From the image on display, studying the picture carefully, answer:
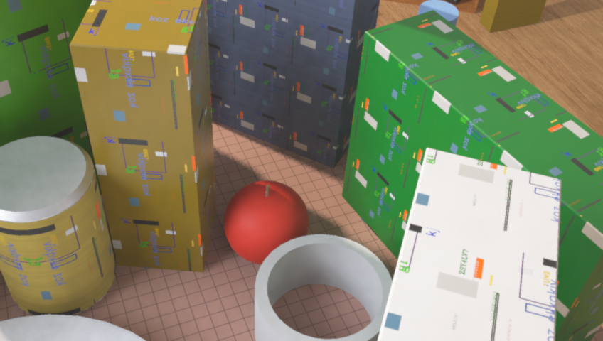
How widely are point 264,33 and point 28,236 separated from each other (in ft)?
0.776

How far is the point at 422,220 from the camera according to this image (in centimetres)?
27.0

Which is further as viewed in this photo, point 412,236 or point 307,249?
point 307,249

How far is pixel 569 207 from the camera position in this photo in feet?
1.164

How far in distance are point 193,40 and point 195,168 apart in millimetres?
86

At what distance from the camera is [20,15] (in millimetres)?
422

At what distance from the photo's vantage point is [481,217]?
0.896 feet

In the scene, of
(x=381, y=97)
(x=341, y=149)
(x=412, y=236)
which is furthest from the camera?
(x=341, y=149)

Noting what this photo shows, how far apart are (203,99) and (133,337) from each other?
16.1 centimetres

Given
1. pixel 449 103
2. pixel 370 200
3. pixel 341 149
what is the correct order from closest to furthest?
1. pixel 449 103
2. pixel 370 200
3. pixel 341 149

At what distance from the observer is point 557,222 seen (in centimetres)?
27.3

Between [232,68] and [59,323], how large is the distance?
0.248 meters

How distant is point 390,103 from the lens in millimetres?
464

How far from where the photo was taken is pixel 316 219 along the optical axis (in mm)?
555

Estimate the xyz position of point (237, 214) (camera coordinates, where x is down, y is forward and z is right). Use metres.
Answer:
(0.032, 0.489, -0.046)

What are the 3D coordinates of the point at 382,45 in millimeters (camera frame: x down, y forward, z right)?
(-82, 449, 53)

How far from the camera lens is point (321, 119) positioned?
22.36 inches

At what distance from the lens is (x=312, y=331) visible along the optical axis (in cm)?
48.2

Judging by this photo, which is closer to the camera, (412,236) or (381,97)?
(412,236)

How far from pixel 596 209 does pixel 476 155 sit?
0.076 meters

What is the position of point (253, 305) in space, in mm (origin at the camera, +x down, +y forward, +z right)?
(97, 494, -35)

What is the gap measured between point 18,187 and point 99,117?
0.216 ft
